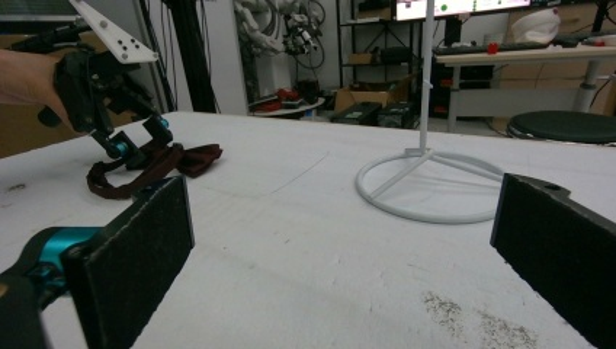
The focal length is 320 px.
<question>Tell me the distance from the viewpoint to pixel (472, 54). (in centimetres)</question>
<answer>131.0cm</answer>
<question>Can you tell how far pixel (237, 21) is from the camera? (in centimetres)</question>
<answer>271.6cm</answer>
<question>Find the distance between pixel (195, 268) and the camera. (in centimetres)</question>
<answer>20.9cm</answer>
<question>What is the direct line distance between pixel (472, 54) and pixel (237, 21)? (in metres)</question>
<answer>2.081m</answer>
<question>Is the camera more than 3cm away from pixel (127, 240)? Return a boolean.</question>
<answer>True</answer>
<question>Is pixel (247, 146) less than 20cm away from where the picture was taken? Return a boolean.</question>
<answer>False</answer>
